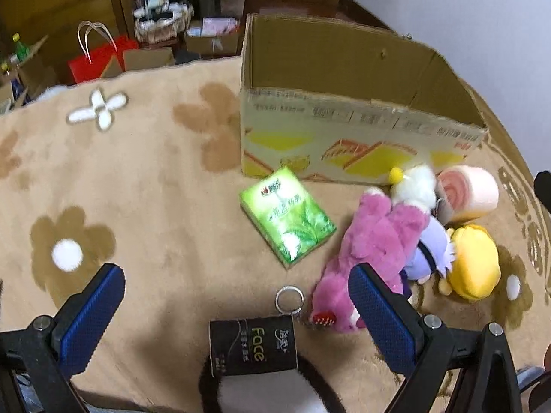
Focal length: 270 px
[request] Hey, how wide's the green pack in millimetres? Return JSON.
[reply] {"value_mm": 53}
[request] Now find how far the green pack near (x=279, y=206) is from the red paper bag near (x=86, y=67). [millimetres] Return JSON.
[reply] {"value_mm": 770}
[request] What is the direct line distance between the pink soft roll near (x=463, y=181) and the pink bear near (x=382, y=237) in millimetres? Return JSON.
[reply] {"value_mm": 129}
[request] Which one's further back, the red paper bag near (x=86, y=67) or the pink bear? Return JSON.
[reply] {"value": "red paper bag"}
